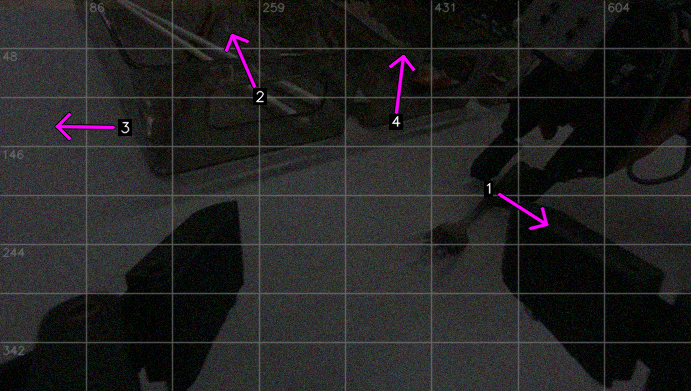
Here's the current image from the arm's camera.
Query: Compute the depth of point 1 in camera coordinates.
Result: around 84mm
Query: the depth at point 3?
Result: around 231mm
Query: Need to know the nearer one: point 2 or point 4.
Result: point 4
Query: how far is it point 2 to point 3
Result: around 202mm
